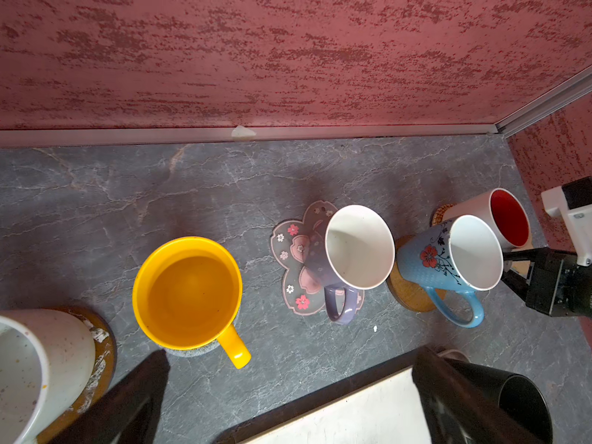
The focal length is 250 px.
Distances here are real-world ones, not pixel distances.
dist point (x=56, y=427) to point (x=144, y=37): 34 centimeters.
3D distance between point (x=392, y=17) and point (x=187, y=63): 22 centimeters.
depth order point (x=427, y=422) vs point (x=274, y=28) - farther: Point (x=274, y=28).
